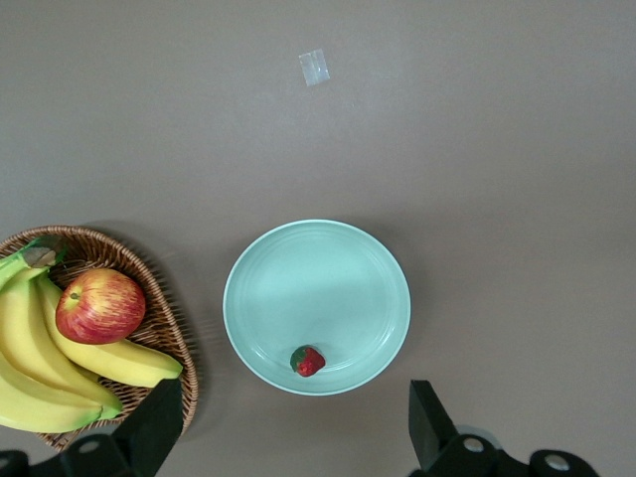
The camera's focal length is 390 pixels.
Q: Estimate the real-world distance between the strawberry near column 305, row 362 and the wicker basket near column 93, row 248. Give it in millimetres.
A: Just about 251mm.
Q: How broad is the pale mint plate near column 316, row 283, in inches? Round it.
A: It's about 8in across.
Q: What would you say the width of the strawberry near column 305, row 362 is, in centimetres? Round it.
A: Probably around 3cm.
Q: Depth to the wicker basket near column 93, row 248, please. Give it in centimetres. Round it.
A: About 40cm from the camera.
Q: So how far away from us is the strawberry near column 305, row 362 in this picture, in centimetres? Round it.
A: The strawberry near column 305, row 362 sits about 41cm away.
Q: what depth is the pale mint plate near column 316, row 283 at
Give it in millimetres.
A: Looks like 422mm.
